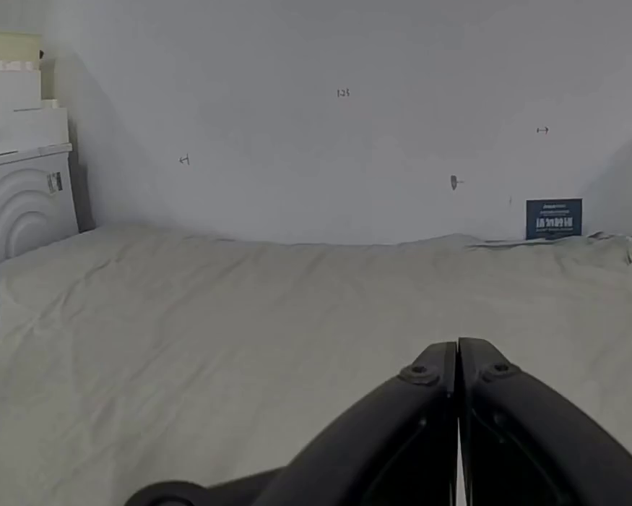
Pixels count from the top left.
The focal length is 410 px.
Query: Estimate depth: the spot at (485, 116). Measure in millimeters. Number only.
Result: 1062
Query: distance camera the spot at (547, 205)
Measure in millimeters. Number only.
Result: 1072
Query: From the camera, how far is the spot at (396, 231) (millimeters)? Number only.
Result: 1269
Query: How much farther away does the spot at (352, 124) sit than the spot at (472, 12) (millimeters)? Number only.
Result: 243
Query: what is distance of the spot at (164, 459) to the camera
Measure in millimeters. Number only.
Result: 496
Query: How far does the spot at (115, 54) lie from the point of view of this shot (millimeters)? Number only.
Result: 1510
